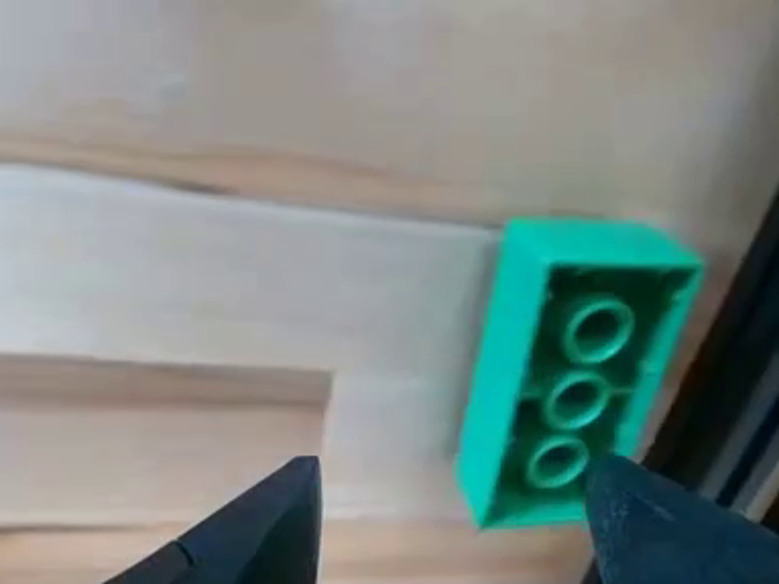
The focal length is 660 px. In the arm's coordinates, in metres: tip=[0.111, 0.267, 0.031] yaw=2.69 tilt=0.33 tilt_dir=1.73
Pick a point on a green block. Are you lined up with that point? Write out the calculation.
Green block: pixel (596, 277)
Spot straight below the gripper: (414, 348)
Error right in the image ≈ 0.029 m
Error up in the image ≈ 0.023 m
Image right, in the arm's axes = (cos(yaw), sin(yaw)) = (cos(2.69), sin(2.69)) = (-0.900, 0.436)
Image up, in the arm's axes = (-sin(yaw), cos(yaw)) = (-0.436, -0.900)
Move = error right * image right + error up * image up = 0.029 * (-0.900, 0.436) + 0.023 * (-0.436, -0.900) = (-0.036, -0.008) m
New position = tip + move = (0.111, 0.267) + (-0.036, -0.008) = (0.075, 0.259) m
Distance to move = sqrt((-0.036)^2 + (-0.008)^2) = 0.037 m
Lined up (within 0.02 m)? 0.037 >= 0.02, so no
